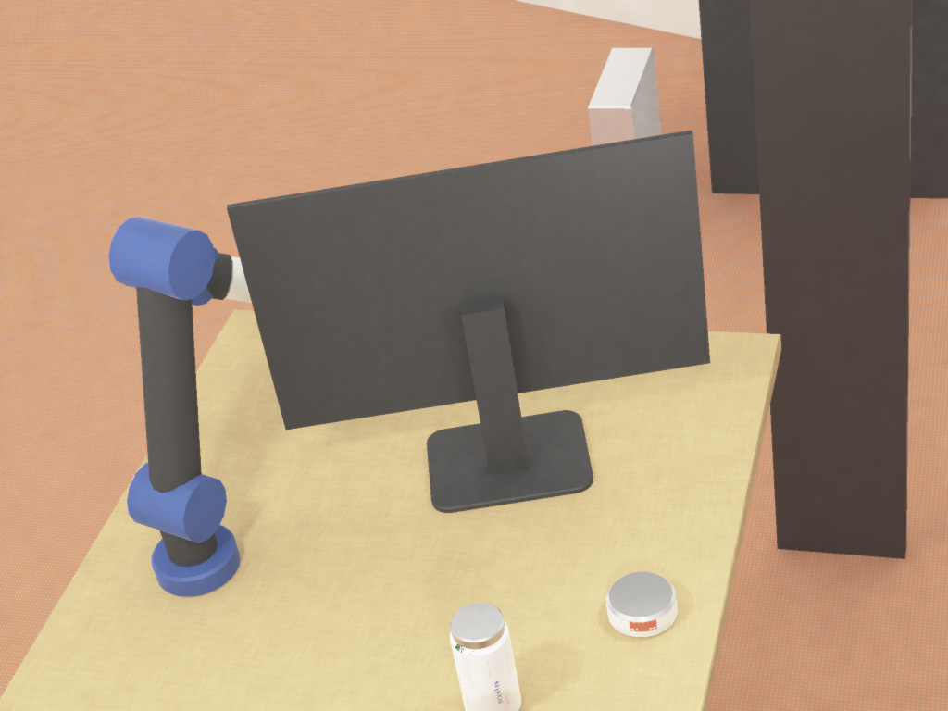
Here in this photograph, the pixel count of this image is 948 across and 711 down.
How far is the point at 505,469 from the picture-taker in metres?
2.38

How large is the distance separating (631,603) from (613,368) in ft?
1.14

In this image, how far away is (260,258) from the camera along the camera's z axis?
86.04 inches

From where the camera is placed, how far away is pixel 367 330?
2.26 m

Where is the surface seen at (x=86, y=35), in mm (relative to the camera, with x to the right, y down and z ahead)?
(-1298, -1071, 5904)

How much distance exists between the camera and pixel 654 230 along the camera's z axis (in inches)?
86.79

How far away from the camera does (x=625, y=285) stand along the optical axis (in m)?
2.25

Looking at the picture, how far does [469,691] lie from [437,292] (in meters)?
0.51

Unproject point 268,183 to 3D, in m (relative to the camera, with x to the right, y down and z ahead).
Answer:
(-0.580, -0.484, 4.964)

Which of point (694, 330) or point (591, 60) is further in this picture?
point (591, 60)

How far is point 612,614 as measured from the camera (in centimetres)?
212.8

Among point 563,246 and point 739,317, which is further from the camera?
point 739,317

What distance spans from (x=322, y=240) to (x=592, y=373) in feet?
1.35

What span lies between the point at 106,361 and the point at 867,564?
6.434 ft

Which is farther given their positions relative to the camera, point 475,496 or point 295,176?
point 295,176

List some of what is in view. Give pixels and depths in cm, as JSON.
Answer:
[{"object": "monitor", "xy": [481, 301], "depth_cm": 224.5}]

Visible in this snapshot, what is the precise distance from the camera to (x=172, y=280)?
208.9 centimetres

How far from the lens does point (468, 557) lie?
2.28 meters
